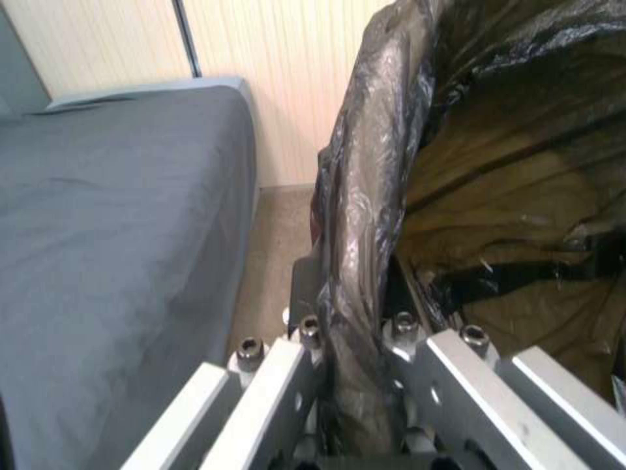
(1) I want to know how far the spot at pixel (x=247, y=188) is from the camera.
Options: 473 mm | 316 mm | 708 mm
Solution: 708 mm
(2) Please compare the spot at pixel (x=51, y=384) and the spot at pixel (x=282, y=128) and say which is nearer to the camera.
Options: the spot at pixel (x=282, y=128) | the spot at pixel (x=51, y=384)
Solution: the spot at pixel (x=51, y=384)
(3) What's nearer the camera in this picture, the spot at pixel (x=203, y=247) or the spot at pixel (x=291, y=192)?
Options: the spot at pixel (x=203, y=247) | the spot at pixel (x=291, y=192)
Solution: the spot at pixel (x=203, y=247)
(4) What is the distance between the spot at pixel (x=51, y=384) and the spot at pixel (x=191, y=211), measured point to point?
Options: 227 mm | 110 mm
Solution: 227 mm
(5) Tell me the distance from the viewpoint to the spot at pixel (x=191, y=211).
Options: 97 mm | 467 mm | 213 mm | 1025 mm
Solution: 467 mm
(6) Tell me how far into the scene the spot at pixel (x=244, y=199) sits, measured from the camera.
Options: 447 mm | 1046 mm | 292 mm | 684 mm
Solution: 684 mm
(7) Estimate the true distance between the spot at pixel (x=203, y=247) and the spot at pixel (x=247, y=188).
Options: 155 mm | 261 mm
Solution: 261 mm
